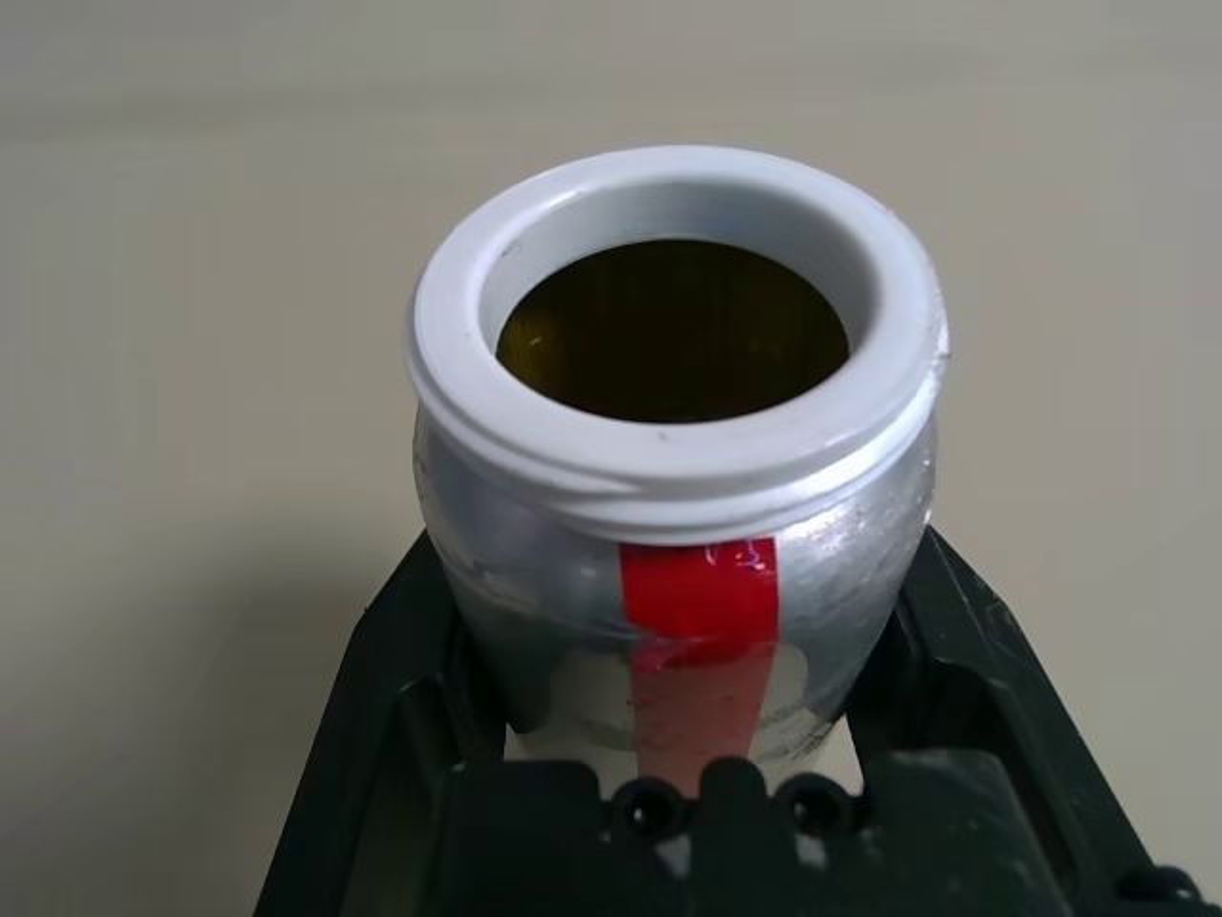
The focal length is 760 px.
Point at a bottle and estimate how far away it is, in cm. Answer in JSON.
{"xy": [678, 572], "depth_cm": 6.4}
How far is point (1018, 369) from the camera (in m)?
0.236
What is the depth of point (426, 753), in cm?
8.1
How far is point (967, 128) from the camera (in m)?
0.329
